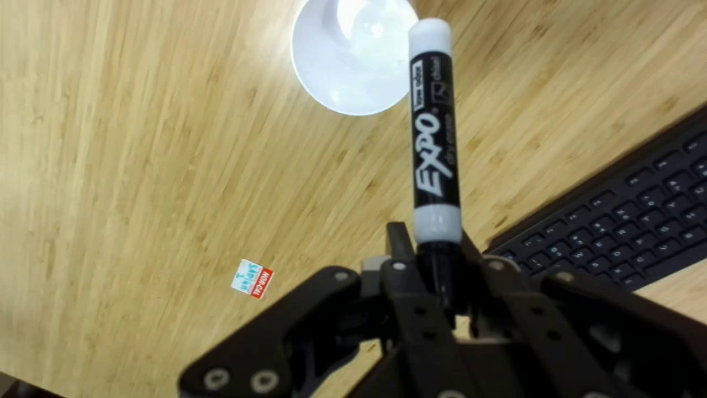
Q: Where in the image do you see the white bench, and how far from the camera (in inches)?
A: not visible
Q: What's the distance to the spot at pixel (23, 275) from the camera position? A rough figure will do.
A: 20 inches
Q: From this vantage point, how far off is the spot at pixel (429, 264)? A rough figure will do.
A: 5 inches
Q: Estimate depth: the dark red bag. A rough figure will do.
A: not found
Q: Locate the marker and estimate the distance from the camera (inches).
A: (433, 127), 6 inches
